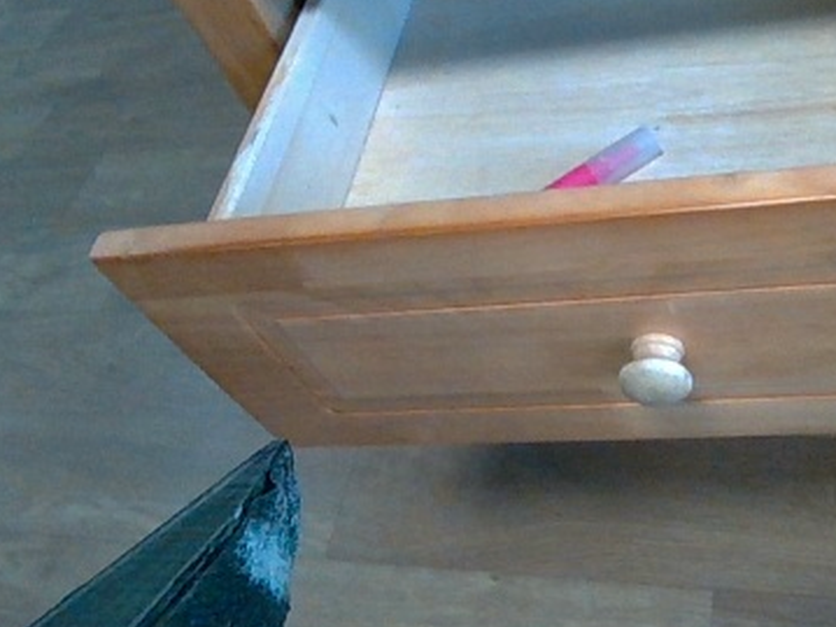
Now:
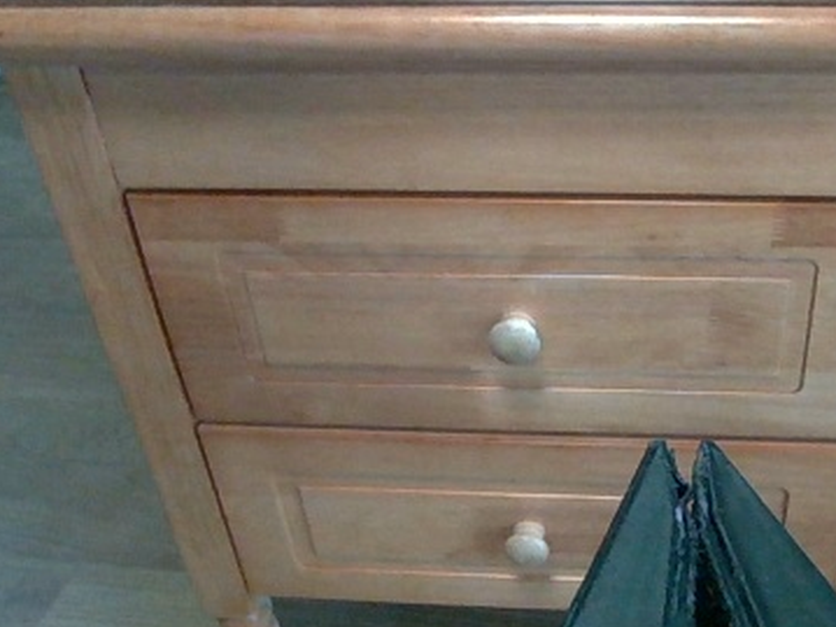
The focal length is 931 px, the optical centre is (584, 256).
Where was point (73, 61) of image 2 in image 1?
out of view
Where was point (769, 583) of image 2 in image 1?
on the gripper
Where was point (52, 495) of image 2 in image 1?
hidden
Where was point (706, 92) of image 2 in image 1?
out of view
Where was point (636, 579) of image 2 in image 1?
on the gripper
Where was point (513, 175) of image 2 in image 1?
out of view
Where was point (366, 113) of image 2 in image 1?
out of view
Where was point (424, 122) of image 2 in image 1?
out of view
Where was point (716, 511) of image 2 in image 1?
on the gripper
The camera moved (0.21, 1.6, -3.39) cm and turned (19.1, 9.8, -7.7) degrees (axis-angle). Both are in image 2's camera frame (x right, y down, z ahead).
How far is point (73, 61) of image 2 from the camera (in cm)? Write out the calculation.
Match in image 1: out of view, so can't triangulate
Estimated depth ≈ 39.9 cm
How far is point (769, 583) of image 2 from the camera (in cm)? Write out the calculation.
Match in image 1: it moves with the camera, so can't triangulate
Estimated depth ≈ 7.5 cm
